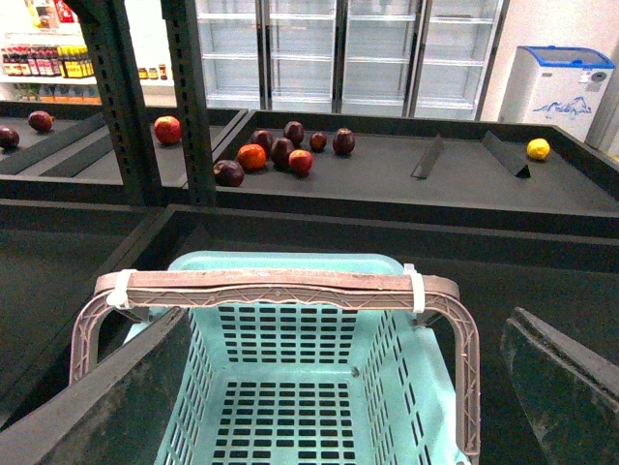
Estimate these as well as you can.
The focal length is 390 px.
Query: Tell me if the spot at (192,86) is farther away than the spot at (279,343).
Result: Yes.
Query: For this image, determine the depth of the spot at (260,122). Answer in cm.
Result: Roughly 155.3 centimeters.
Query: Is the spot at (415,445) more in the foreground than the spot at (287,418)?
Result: Yes.
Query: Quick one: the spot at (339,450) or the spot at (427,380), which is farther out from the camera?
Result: The spot at (339,450).
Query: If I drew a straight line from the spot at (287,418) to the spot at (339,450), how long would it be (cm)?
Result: Roughly 7.7 centimeters.
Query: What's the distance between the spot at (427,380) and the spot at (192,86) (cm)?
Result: Roughly 63.3 centimeters.
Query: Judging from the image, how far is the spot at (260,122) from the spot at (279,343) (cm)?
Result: Roughly 119.3 centimeters.
